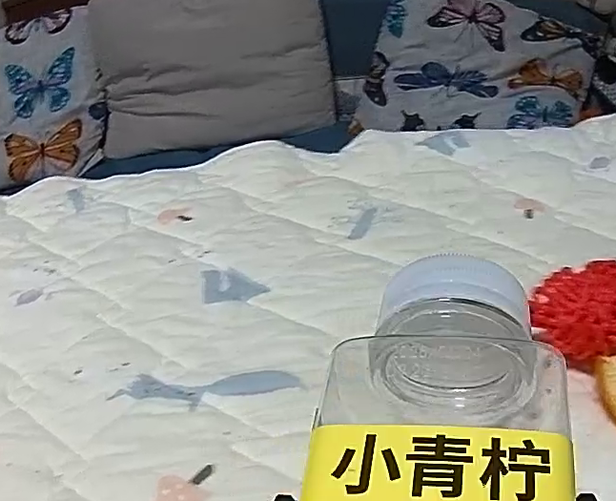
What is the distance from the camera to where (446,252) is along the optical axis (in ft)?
1.313

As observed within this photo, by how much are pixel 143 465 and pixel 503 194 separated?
0.350m

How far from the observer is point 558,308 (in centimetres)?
28.2

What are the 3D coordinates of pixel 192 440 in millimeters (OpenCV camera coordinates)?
(-59, 90, 274)

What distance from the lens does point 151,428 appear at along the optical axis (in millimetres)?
283

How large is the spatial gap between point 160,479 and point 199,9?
136.8cm

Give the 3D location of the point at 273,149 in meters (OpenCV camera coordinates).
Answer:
(-0.034, -0.095, 0.546)

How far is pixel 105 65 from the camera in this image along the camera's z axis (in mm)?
1458

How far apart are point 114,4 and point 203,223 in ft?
4.056

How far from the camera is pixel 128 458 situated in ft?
0.877

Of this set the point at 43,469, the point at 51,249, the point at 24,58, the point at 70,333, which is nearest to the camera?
the point at 43,469

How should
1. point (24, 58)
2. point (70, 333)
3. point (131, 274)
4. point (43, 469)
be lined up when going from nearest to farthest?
1. point (43, 469)
2. point (70, 333)
3. point (131, 274)
4. point (24, 58)

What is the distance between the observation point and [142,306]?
0.369m

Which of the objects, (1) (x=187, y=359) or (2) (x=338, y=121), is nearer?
(1) (x=187, y=359)

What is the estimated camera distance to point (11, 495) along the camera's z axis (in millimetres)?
252

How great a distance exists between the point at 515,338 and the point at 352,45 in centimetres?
152.6

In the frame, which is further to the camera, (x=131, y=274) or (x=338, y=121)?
(x=338, y=121)

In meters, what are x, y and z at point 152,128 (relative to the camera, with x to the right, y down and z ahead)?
(-0.406, -0.320, 1.461)

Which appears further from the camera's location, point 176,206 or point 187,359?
point 176,206

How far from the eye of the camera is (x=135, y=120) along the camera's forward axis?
1.470 meters

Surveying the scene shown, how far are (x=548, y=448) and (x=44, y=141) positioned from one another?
1549 mm

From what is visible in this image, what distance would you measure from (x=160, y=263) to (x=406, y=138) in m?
0.261

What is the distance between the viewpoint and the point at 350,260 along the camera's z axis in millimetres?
395
